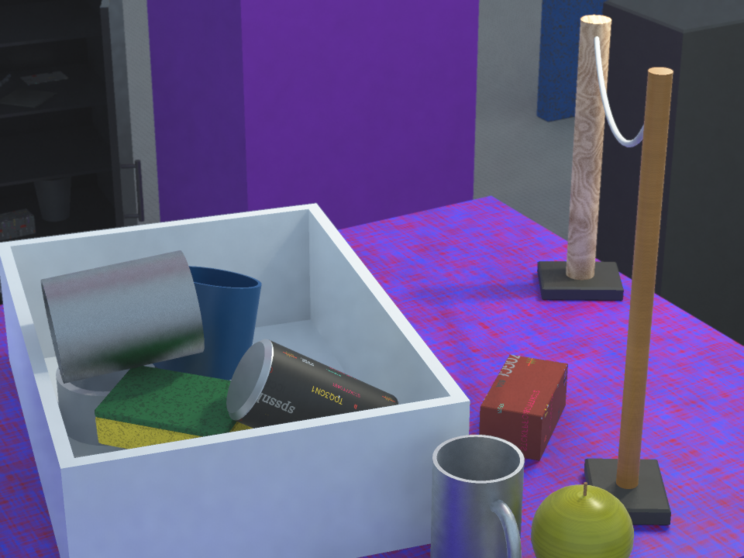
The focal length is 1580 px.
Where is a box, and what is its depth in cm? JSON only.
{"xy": [525, 404], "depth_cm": 131.7}
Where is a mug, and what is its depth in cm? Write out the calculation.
Pixel: (123, 315)
Edge pixels: (50, 331), (197, 299)
Span in the image = √((197 − 50)² + (331 − 299)²) = 150 px
Physical span ≈ 11.4 cm
Depth = focal length × physical span / span in the image = 1580 × 11.4 / 150 = 120.1 cm
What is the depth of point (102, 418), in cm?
121.6
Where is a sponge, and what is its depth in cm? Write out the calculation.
Pixel: (163, 408)
Edge pixels: (94, 414), (227, 392)
Span in the image = √((227 − 94)² + (414 − 392)²) = 135 px
Physical span ≈ 10.2 cm
Depth = focal length × physical span / span in the image = 1580 × 10.2 / 135 = 119.4 cm
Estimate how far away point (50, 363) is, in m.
1.466
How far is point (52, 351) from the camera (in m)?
1.474
